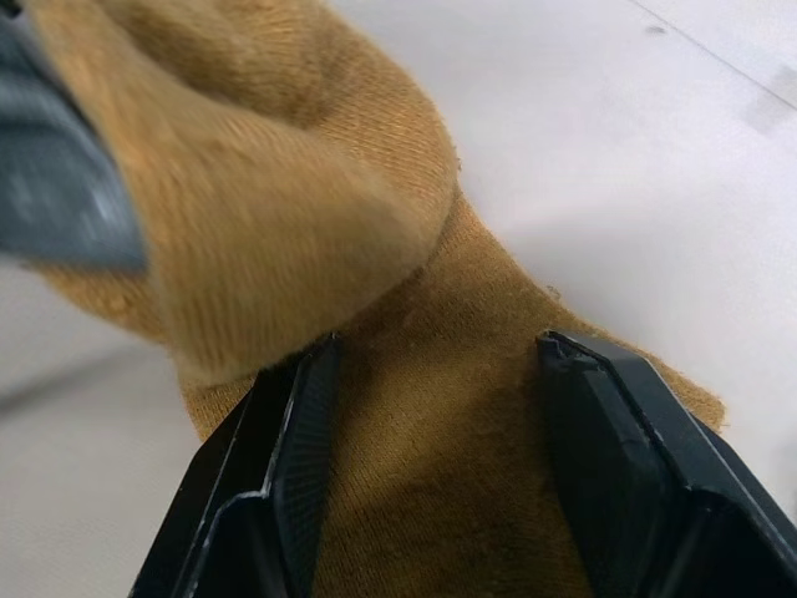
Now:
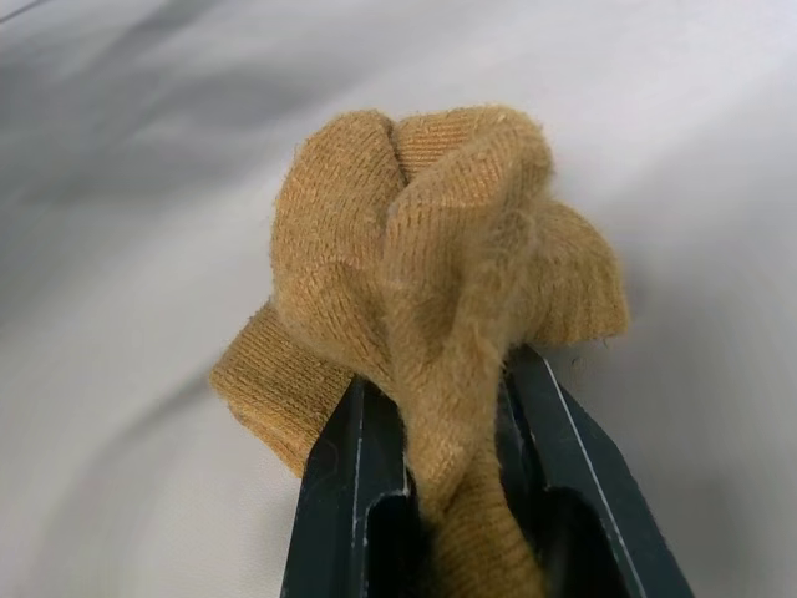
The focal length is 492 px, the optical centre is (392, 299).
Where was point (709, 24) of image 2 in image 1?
[679, 180]
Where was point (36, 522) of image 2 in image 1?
out of view
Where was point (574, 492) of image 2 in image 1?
on the gripper
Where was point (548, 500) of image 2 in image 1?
on the gripper
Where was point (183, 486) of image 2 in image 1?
[69, 581]
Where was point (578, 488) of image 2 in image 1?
on the gripper
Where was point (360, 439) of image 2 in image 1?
on the gripper
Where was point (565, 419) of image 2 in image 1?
on the gripper
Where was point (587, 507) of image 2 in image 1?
on the gripper
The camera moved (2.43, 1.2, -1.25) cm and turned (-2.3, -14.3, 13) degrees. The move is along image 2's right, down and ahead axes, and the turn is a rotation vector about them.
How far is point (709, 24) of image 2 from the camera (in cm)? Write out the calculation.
In image 1: (679, 180)
Lens distortion: small
With the camera's turn undone = (679, 180) rotated by (2.3, 14.3, -13) degrees = (833, 41)
Shift in x = 833 − 709 = 124 px
Pixels from centre = 833 − 392 = 441 px
Depth = (focal length × move right − pixels from centre × move ahead) / shift = (492 × 2.43 − 441 × (-1.25)) / 124 = (1195.56 − (-551.25)) / 124 = 1746.81 / 124 = 14.1 cm
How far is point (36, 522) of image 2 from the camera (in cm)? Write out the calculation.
In image 1: out of view, so can't triangulate
Depth by eye ≈ 10.8 cm
